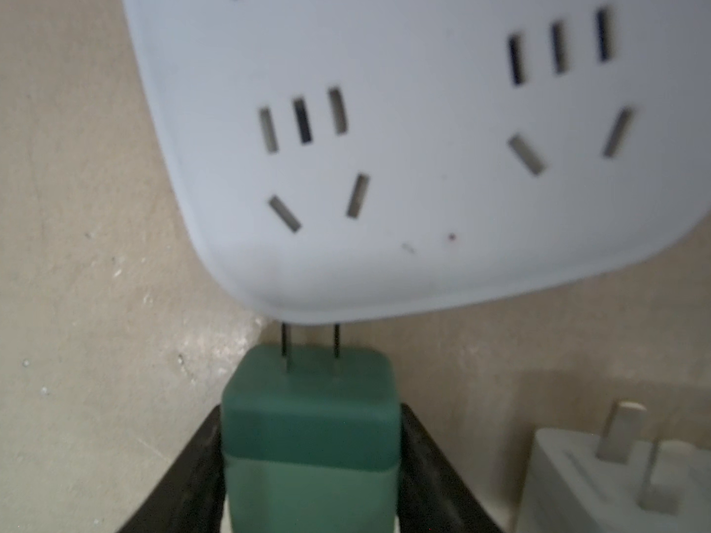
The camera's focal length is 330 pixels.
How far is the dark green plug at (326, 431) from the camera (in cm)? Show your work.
True size ≈ 4.0 cm
Edges: (221, 431), (400, 431)
Apparent size = 400 − 221 = 179 px
Distance = focal length × true size / apparent size = 330 × 4.0 / 179 = 7.4 cm
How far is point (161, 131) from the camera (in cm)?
6.3
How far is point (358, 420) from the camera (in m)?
0.07
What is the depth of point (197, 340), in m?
0.10
